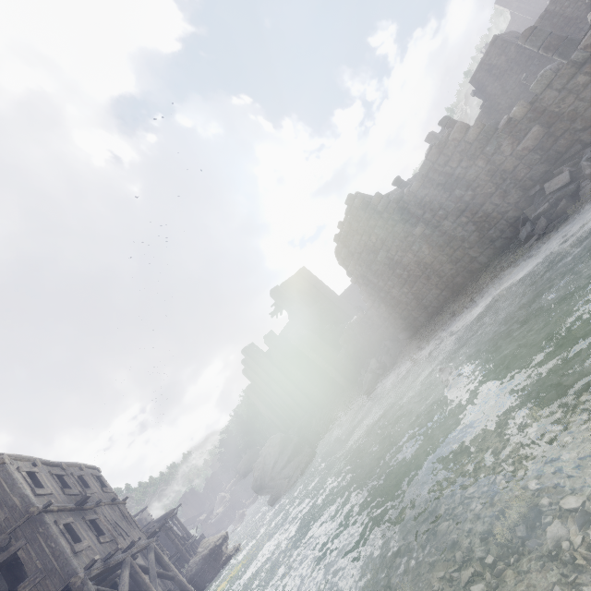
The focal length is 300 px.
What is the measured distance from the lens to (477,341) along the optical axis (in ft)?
30.7

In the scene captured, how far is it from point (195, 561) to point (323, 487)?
48.3 feet

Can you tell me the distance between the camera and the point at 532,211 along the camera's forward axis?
998 cm

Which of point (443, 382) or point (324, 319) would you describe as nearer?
point (443, 382)

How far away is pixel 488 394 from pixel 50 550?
49.0 feet

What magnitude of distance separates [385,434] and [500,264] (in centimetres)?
787

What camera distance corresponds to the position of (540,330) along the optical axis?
21.8ft

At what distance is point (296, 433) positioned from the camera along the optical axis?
35875mm

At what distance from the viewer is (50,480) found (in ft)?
43.9

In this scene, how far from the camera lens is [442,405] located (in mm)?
8609

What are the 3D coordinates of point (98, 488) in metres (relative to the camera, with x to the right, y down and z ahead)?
(-11.30, 11.09, 16.94)

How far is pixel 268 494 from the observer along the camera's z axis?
27.6 metres

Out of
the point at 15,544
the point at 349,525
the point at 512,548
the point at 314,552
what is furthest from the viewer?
the point at 15,544

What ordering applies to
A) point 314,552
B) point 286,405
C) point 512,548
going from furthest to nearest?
point 286,405
point 314,552
point 512,548

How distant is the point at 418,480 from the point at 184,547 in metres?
29.5

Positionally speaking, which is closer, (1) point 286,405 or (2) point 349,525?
(2) point 349,525

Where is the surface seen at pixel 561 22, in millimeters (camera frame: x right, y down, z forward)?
(23497, -24067, 26062)

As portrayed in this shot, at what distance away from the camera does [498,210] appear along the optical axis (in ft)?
36.8

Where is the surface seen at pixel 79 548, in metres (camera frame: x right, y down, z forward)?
(-8.11, 9.50, 11.12)

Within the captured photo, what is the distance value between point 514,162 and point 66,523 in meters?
21.5

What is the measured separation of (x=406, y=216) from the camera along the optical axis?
1385 centimetres

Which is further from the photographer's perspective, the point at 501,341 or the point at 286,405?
the point at 286,405

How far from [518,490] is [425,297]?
12.7 m
